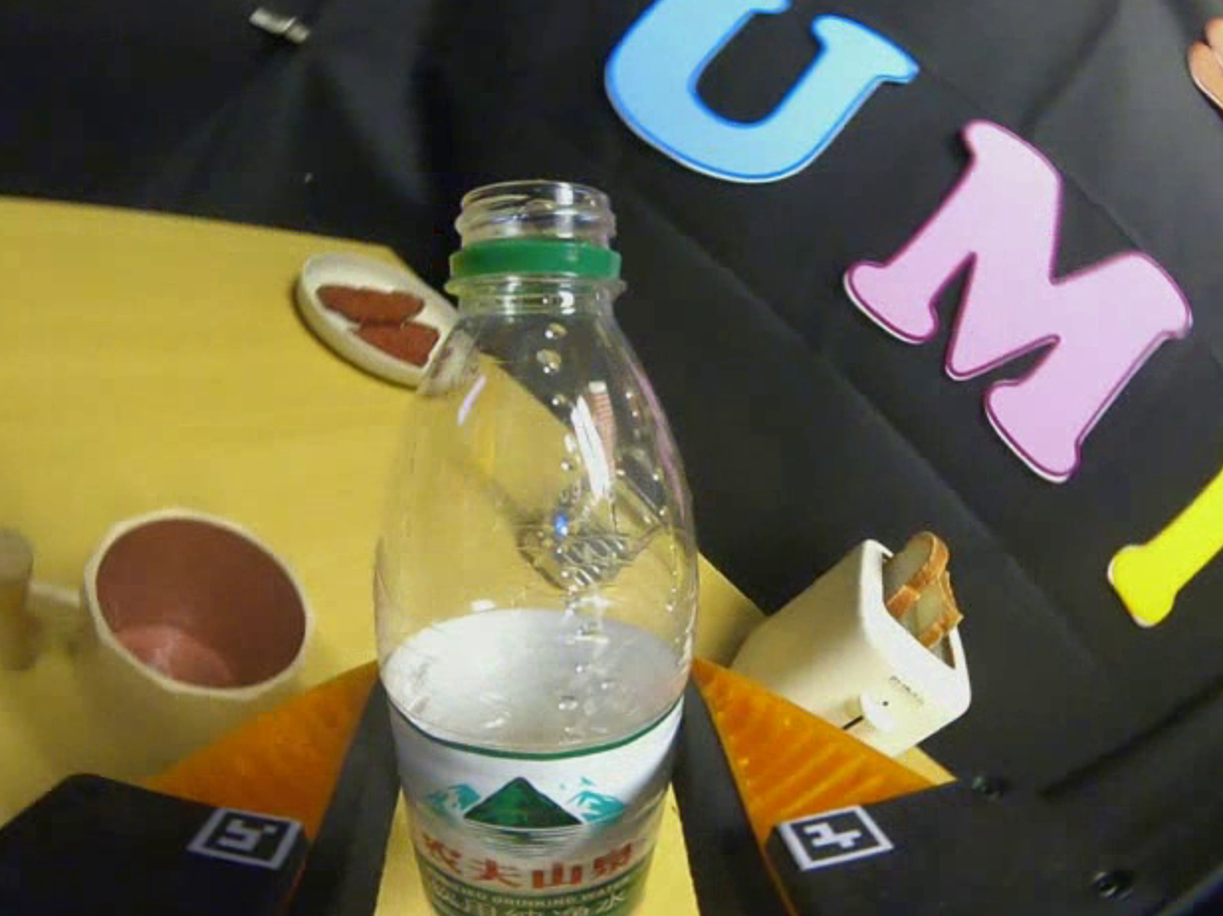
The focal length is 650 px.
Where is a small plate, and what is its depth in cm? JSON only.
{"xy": [363, 272], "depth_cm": 69.5}
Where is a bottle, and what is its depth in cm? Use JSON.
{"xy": [540, 514], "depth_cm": 10.1}
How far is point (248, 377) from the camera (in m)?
0.45
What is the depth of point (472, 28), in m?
0.73
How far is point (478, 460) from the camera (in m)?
0.10
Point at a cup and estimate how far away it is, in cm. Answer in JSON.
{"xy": [831, 649], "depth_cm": 32.0}
